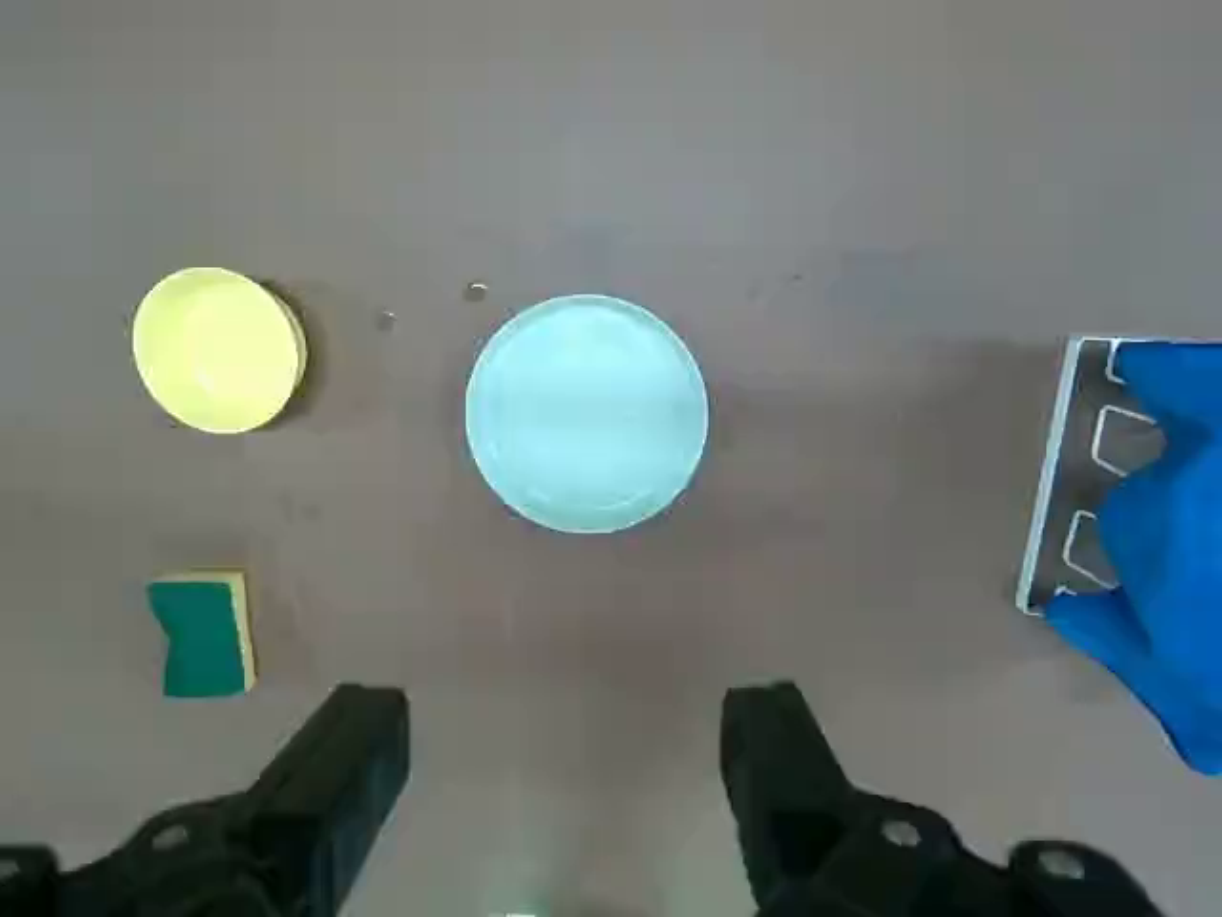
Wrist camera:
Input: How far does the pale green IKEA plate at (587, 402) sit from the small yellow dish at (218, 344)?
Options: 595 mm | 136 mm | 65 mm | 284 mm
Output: 284 mm
